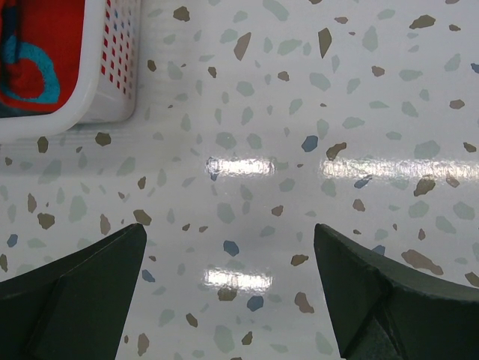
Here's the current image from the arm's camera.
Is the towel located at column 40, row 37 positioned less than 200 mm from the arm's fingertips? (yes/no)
No
